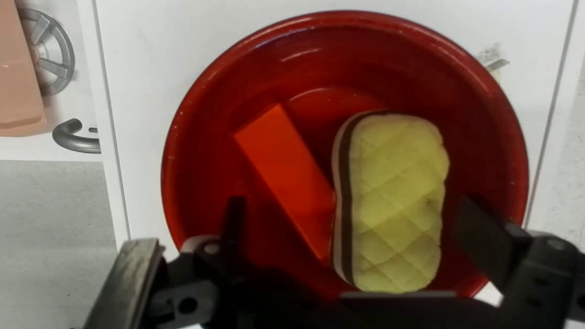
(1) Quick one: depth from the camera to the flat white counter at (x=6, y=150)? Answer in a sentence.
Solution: From the viewpoint of this photo, the flat white counter at (x=6, y=150) is 25.4 inches away.
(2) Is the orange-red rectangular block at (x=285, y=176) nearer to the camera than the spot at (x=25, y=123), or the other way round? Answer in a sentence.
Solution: From the camera's viewpoint, the closer of the spot at (x=25, y=123) and the orange-red rectangular block at (x=285, y=176) is the orange-red rectangular block at (x=285, y=176).
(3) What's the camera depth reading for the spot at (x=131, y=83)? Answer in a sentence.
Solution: The camera is separated from the spot at (x=131, y=83) by 8.5 inches.
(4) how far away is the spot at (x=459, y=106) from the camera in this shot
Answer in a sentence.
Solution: The spot at (x=459, y=106) lies at roughly 6.8 inches from the camera.
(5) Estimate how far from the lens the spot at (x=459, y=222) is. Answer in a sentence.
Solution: The spot at (x=459, y=222) sits 6.4 inches from the camera.
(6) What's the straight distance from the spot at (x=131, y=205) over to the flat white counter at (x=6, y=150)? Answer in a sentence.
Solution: The Euclidean distance from the spot at (x=131, y=205) to the flat white counter at (x=6, y=150) measures 22.2 inches.
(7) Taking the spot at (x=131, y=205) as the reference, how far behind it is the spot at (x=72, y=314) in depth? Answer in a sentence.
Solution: Measured from the camera, the spot at (x=72, y=314) sits behind the spot at (x=131, y=205) by 43.5 inches.
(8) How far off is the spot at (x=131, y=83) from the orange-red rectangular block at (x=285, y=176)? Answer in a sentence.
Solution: The segment joining the orange-red rectangular block at (x=285, y=176) and the spot at (x=131, y=83) has a length of 4.0 inches.
